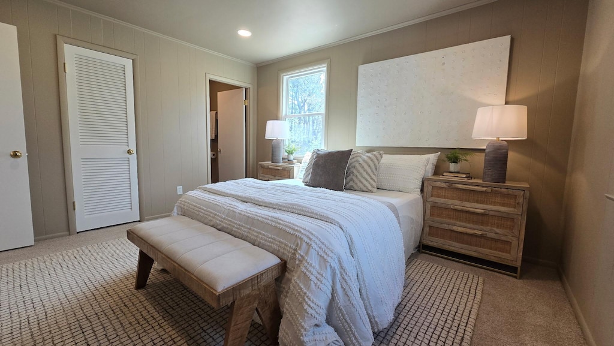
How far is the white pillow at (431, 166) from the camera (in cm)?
261.9
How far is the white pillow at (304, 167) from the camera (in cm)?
328.5
